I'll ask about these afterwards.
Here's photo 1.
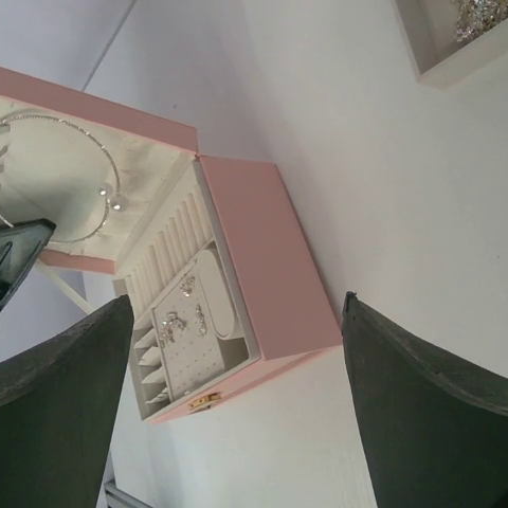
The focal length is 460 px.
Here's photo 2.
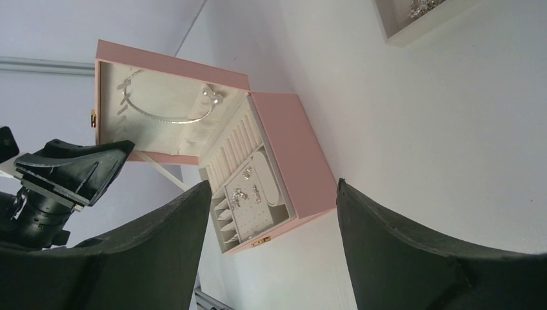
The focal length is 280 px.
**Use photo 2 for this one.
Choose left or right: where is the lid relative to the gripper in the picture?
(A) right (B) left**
(B) left

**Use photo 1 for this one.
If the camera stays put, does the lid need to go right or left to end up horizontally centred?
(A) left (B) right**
(B) right

